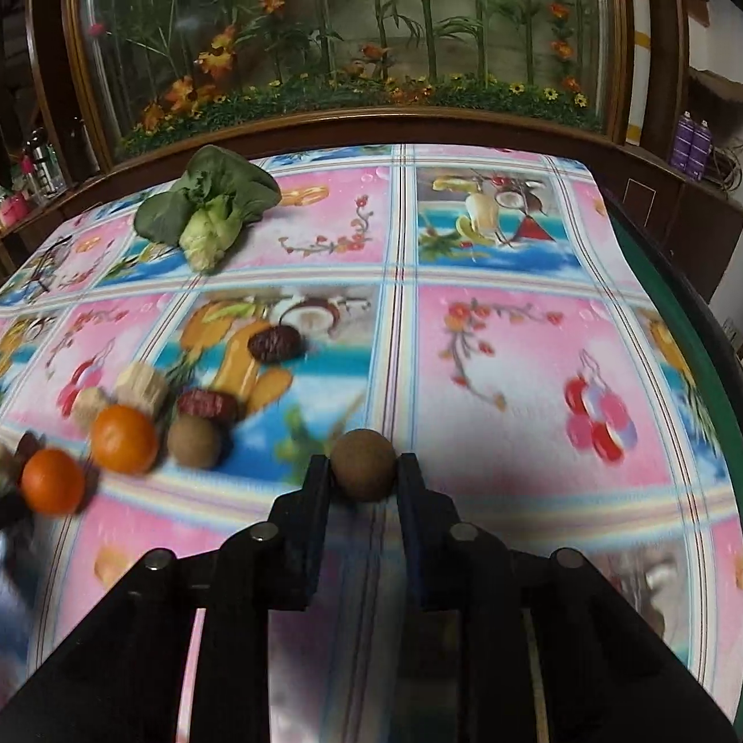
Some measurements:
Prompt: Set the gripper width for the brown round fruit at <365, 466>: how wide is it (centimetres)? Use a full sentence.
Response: The span of the brown round fruit at <365, 466> from edge to edge is 2.0 centimetres.

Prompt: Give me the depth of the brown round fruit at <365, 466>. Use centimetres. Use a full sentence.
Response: The brown round fruit at <365, 466> lies at roughly 10.4 centimetres from the camera.

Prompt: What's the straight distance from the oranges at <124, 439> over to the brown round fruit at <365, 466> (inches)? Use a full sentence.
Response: As the crow flies, the oranges at <124, 439> to the brown round fruit at <365, 466> is 3.6 inches.

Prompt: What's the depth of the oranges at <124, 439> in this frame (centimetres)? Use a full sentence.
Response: The oranges at <124, 439> sits 11.1 centimetres from the camera.

